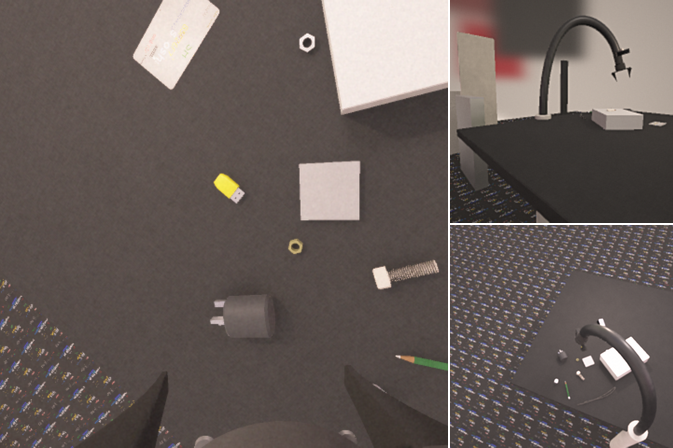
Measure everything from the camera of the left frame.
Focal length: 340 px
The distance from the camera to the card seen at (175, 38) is 337 mm.
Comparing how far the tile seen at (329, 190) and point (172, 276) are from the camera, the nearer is the tile seen at (329, 190).
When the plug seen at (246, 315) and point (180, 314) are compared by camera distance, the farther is point (180, 314).
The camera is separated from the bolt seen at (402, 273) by 312 mm.
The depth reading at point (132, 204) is 398 mm.
